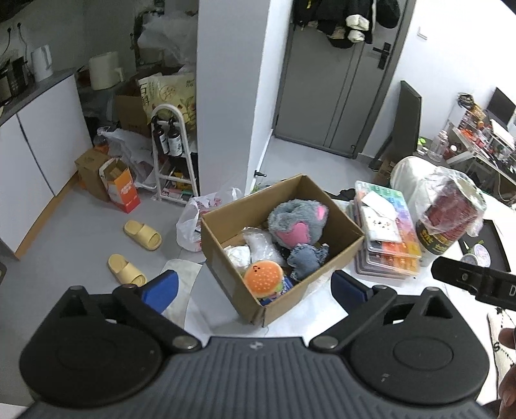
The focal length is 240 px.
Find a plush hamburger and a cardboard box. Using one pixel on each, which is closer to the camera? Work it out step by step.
Plush hamburger: at (264, 275), depth ≈ 31.3 cm
Cardboard box: at (88, 165), depth ≈ 110.9 cm
Compare the depths: 31.3 < 110.9
Answer: plush hamburger
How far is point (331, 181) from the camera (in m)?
1.67
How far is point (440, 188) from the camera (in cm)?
33.9
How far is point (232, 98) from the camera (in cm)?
83.2
